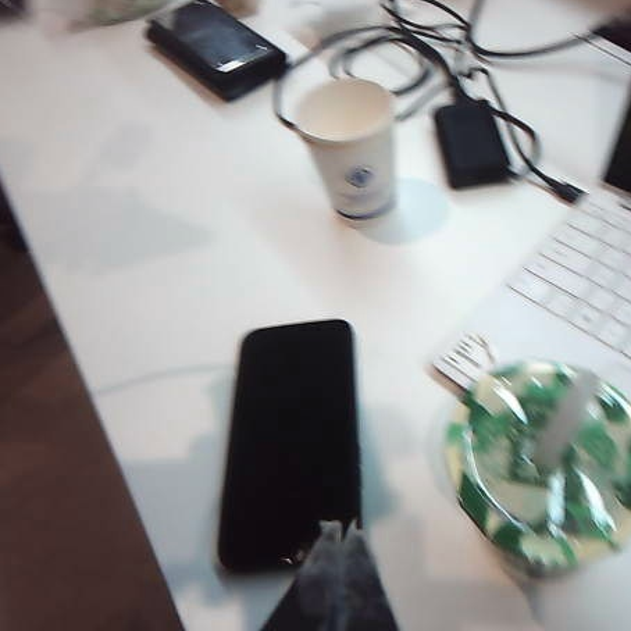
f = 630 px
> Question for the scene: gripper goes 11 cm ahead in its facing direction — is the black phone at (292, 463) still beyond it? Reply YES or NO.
YES
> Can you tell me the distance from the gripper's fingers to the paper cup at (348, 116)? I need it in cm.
42.3 cm
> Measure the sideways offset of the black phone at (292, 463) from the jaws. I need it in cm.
5.8 cm left
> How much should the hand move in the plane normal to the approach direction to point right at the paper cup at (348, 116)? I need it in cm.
3.7 cm left; 5.3 cm down
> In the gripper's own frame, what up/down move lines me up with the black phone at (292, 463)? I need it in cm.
20.2 cm down
